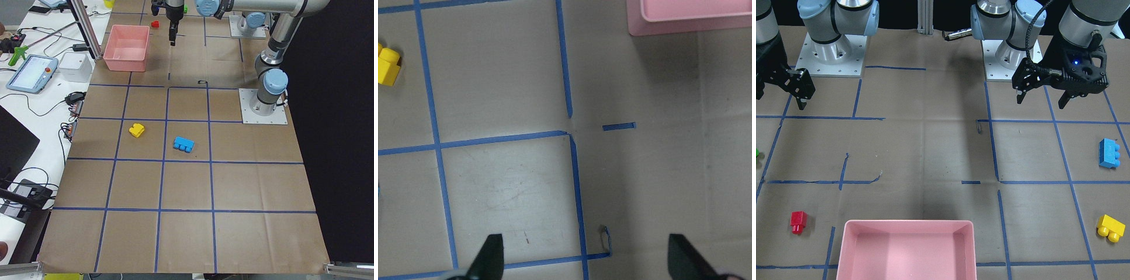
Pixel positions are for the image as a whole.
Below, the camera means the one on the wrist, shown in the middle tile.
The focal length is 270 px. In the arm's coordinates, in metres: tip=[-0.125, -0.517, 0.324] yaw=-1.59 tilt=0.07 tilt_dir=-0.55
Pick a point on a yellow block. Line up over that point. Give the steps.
Yellow block: at (387, 65)
Where the gripper would land: (568, 163)
Error right in the picture ≈ -0.292 m
Error up in the picture ≈ 0.172 m
Picture right, in the arm's axes = (cos(yaw), sin(yaw)) = (cos(-1.59), sin(-1.59)) = (-0.019, -1.000)
Picture up, in the arm's axes = (-sin(yaw), cos(yaw)) = (1.000, -0.019)
Move = error right × picture right + error up × picture up = -0.292 × (-0.019, -1.000) + 0.172 × (1.000, -0.019) = (0.178, 0.289) m
Target = tip + move = (-0.125, -0.517) + (0.178, 0.289) = (0.053, -0.228) m
Length of the move = √(0.178² + 0.289²) = 0.339 m
Already lined up (within 0.02 m)? 0.339 ≥ 0.02, so no
